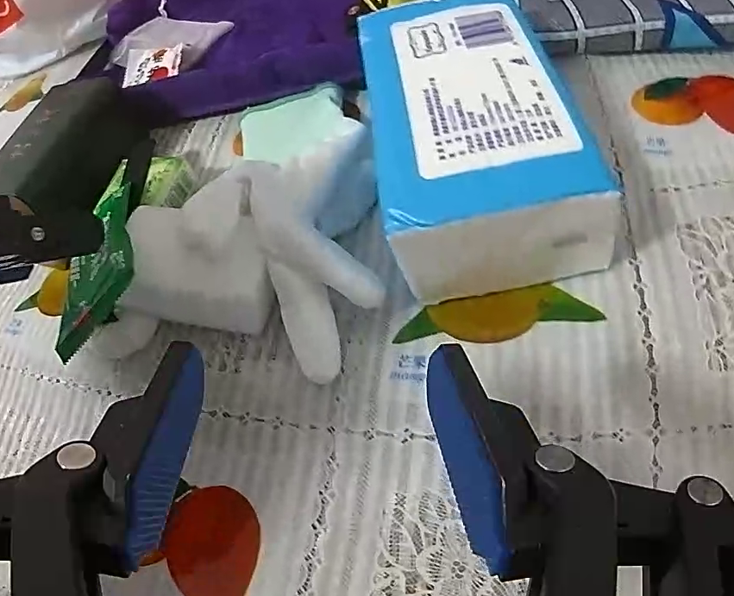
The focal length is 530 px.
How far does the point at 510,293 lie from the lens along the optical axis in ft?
0.735

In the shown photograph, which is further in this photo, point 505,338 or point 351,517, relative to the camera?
point 505,338

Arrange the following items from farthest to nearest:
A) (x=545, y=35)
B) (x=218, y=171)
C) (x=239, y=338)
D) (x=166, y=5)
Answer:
(x=166, y=5) → (x=218, y=171) → (x=545, y=35) → (x=239, y=338)

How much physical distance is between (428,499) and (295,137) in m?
0.206

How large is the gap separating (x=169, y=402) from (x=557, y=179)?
147 millimetres

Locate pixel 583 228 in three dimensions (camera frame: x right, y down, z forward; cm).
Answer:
(8.3, -2.4, 19.0)

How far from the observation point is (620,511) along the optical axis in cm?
7.6

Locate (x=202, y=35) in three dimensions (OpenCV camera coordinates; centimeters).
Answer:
(-14.0, -22.4, 40.1)

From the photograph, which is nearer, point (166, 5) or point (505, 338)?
point (505, 338)

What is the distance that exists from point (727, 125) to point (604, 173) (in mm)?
138

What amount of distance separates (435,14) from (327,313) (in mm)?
163

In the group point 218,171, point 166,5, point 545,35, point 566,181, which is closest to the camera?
point 566,181

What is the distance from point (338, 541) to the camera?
186 millimetres

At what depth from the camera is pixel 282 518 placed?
0.640ft

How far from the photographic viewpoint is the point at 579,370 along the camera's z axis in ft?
0.646

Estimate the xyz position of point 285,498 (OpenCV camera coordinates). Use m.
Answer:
(-0.030, 0.080, 0.199)

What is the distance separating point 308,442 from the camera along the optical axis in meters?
0.210

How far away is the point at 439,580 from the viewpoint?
0.558 ft

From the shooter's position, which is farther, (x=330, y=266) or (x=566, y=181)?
(x=330, y=266)

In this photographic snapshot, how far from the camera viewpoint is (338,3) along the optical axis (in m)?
0.389

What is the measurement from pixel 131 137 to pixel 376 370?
24.5 cm

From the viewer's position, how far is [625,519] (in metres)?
0.075

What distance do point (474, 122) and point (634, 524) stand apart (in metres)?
0.165
